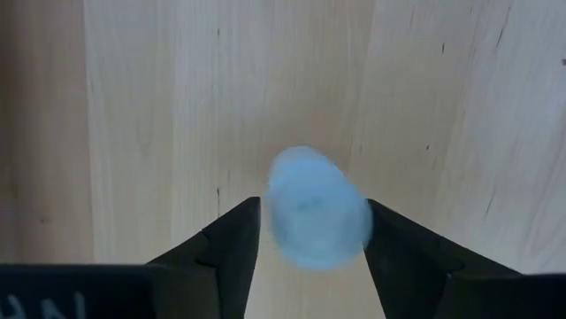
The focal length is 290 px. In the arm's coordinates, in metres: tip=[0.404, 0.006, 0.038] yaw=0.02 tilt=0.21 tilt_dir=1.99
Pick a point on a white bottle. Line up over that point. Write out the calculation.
White bottle: at (317, 210)
Where the gripper would land: (312, 212)
Error right in the picture ≈ 0.002 m
Error up in the picture ≈ 0.002 m
Picture right, in the arm's axes = (cos(yaw), sin(yaw)) = (cos(0.02), sin(0.02)) = (1.000, 0.020)
Picture up, in the arm's axes = (-sin(yaw), cos(yaw)) = (-0.020, 1.000)
Move = error right × picture right + error up × picture up = 0.002 × (1.000, 0.020) + 0.002 × (-0.020, 1.000) = (0.002, 0.002) m
Target = tip + move = (0.404, 0.006) + (0.002, 0.002) = (0.406, 0.008) m
Distance to move = √(0.002² + 0.002²) = 0.003 m
Lined up before the move (within 0.02 m)? 0.003 < 0.02, so yes
